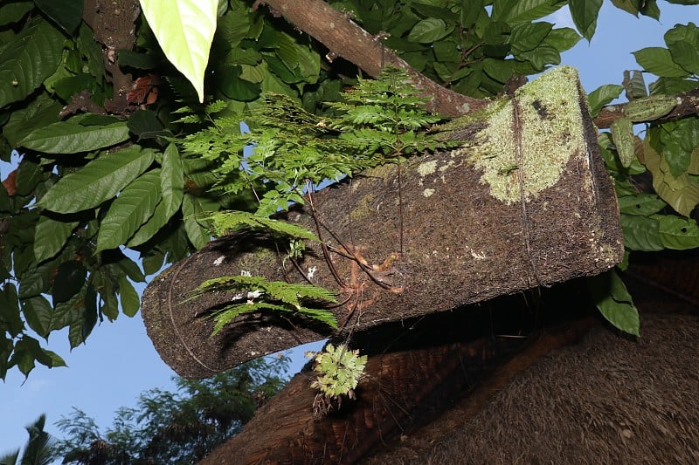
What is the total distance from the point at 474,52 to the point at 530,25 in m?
0.23

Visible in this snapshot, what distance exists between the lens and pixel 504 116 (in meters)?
1.15

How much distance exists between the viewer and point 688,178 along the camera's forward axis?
6.54ft

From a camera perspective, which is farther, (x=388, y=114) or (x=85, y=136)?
(x=85, y=136)

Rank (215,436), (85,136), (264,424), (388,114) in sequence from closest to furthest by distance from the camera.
1. (388,114)
2. (85,136)
3. (264,424)
4. (215,436)

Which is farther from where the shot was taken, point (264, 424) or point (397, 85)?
point (264, 424)

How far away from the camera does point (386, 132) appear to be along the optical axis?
3.92 ft

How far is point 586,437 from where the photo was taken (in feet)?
7.20

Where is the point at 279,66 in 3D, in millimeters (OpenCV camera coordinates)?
(-218, -515, 1909)

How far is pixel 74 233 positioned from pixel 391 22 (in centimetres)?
152

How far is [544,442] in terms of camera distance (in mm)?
2236

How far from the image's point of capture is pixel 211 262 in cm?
153

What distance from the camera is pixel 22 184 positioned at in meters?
2.31

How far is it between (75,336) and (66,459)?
3.25 metres

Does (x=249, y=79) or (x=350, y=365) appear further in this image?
(x=249, y=79)

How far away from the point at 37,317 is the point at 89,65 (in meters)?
1.18

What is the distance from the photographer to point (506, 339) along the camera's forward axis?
2906mm

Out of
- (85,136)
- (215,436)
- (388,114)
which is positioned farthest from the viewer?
(215,436)

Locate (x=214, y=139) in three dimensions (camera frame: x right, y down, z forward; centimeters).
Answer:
(-26, -18, 118)

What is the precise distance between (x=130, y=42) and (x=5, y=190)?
88cm

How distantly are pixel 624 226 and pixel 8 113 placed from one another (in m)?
2.11

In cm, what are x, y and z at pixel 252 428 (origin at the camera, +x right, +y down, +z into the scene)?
(-37, 74, 233)

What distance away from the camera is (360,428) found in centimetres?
233
